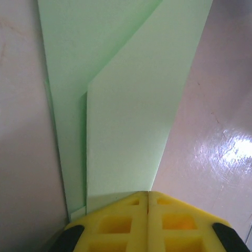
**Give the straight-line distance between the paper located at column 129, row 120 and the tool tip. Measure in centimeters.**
About 3.9 cm

